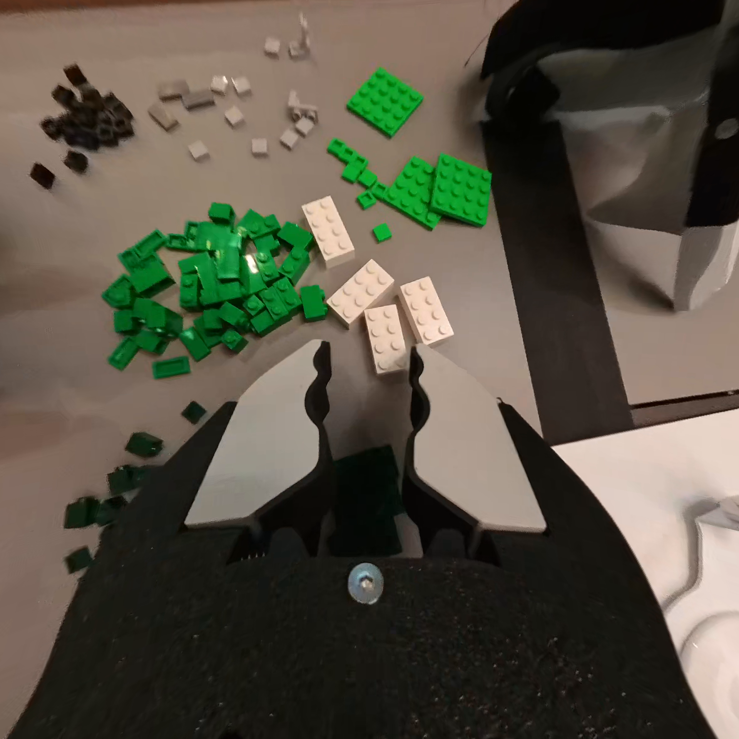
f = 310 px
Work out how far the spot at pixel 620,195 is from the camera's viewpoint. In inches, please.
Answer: That's 6 inches.
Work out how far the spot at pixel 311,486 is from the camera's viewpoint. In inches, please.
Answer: That's 3 inches.
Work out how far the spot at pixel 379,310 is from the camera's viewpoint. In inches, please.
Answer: That's 6 inches.
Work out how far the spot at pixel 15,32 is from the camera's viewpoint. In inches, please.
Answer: That's 7 inches.
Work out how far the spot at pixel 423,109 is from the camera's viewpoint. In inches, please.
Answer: That's 7 inches.
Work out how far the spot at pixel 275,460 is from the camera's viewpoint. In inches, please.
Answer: That's 3 inches.
